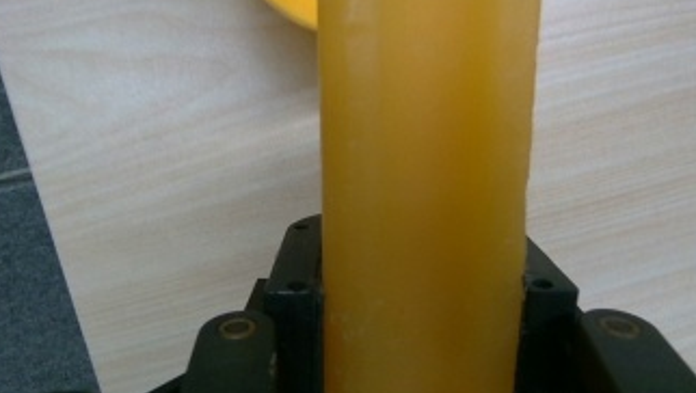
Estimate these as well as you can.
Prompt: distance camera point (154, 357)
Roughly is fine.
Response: 193 millimetres.

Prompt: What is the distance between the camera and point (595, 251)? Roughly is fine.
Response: 208 millimetres.

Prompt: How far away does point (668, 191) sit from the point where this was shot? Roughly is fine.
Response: 210 millimetres.

